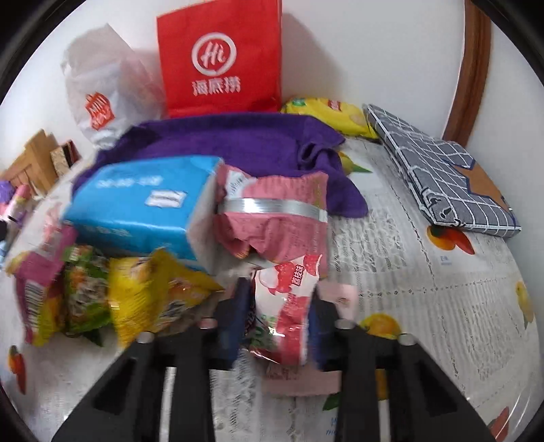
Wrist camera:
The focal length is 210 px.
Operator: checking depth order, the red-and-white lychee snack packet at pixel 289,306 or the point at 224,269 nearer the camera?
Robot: The red-and-white lychee snack packet at pixel 289,306.
